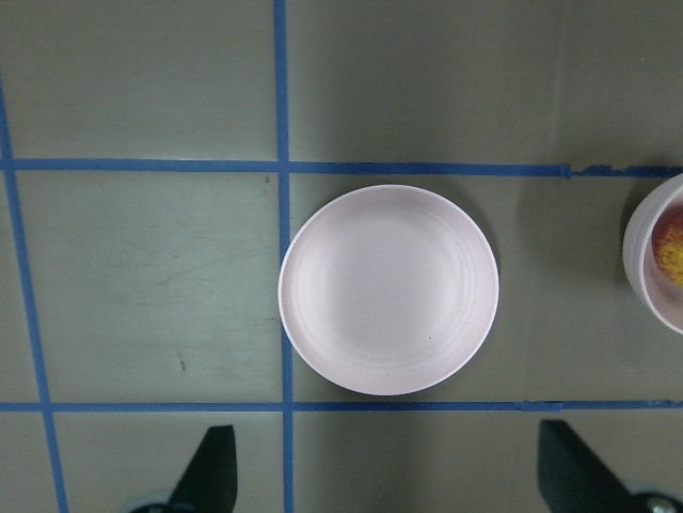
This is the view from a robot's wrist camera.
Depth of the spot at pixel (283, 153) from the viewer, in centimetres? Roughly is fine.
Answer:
44 centimetres
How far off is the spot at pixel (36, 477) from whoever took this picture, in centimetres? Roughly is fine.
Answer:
52 centimetres
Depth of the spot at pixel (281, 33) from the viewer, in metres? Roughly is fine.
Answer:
0.41 metres
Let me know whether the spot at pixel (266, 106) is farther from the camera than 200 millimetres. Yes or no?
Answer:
yes
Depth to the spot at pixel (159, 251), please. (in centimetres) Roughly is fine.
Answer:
46 centimetres
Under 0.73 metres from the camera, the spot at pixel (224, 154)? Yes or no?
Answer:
yes
